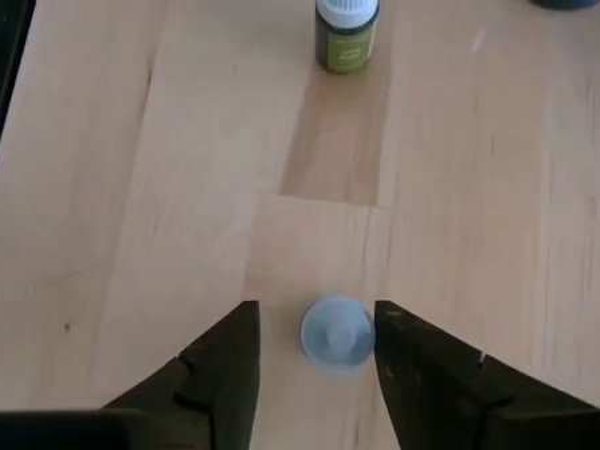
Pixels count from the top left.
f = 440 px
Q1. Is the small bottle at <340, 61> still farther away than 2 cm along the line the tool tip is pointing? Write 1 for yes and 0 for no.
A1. 1

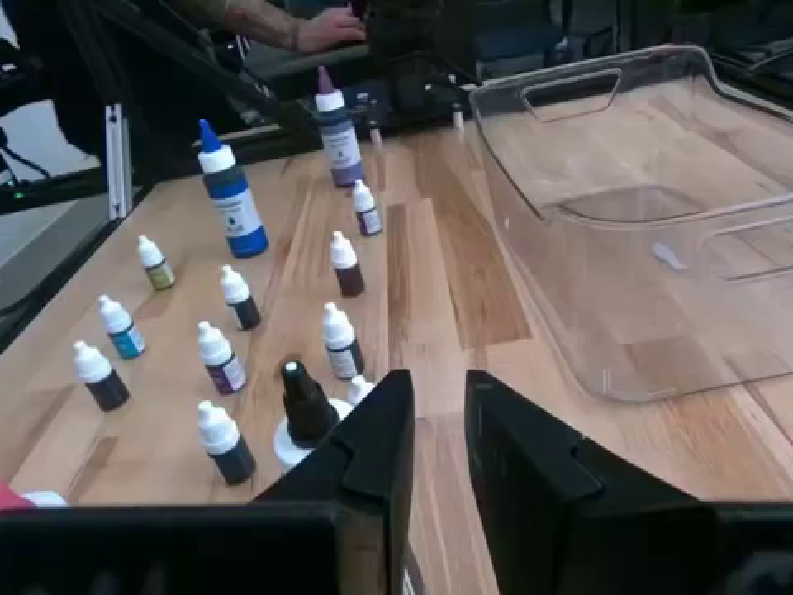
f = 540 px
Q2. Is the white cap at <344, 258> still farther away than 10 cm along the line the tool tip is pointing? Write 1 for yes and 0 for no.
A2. 1

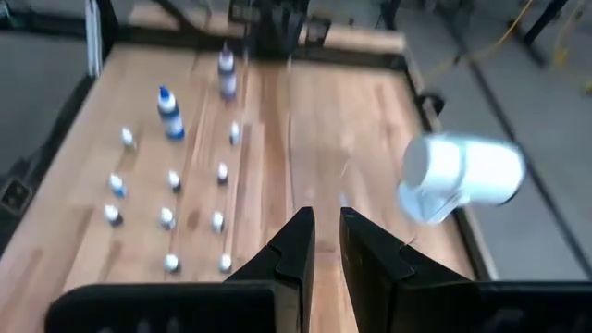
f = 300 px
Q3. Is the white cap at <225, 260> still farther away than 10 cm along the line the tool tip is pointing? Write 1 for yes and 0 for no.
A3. 1

